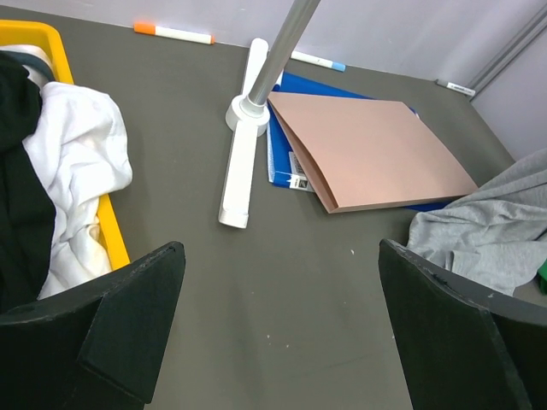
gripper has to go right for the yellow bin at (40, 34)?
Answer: No.
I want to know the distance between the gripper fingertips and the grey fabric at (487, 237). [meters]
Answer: 0.403
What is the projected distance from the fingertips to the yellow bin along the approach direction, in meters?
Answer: 0.283
